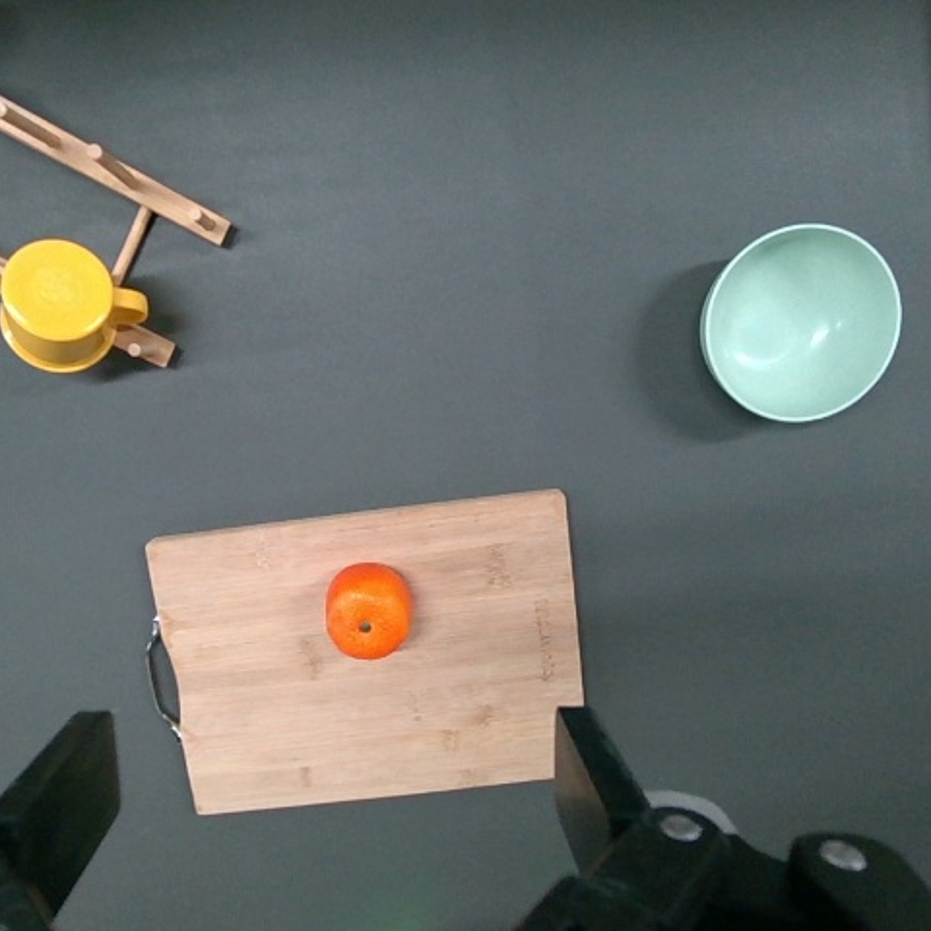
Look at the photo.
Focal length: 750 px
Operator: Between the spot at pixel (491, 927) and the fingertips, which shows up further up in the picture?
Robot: the fingertips
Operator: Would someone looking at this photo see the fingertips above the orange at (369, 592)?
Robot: no
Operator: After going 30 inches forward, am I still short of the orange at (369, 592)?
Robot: no
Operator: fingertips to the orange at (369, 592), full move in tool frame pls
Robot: left: 0.1 inches; down: 2.2 inches; forward: 14.6 inches
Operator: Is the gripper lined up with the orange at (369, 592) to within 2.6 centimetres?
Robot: no
